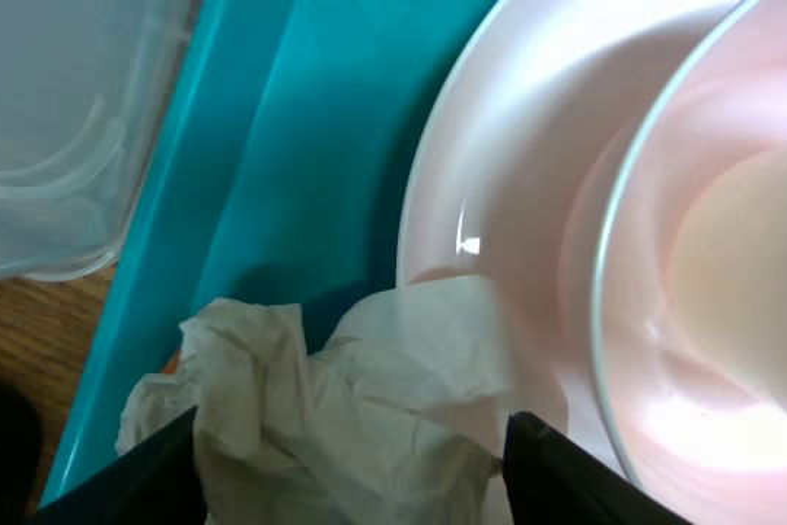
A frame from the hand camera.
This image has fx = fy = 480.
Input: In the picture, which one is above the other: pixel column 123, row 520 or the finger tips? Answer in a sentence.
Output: The finger tips appear above pixel column 123, row 520 in the picture.
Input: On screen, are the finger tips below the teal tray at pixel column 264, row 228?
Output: Yes.
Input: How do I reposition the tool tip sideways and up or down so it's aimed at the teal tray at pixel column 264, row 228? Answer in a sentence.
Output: To center the teal tray at pixel column 264, row 228 on the tool axis, the gripper moves 2.6 centimeters to the left and 2.4 centimeters up.
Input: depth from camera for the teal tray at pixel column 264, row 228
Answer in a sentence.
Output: The z-distance from the camera to the teal tray at pixel column 264, row 228 is 12.9 centimeters.
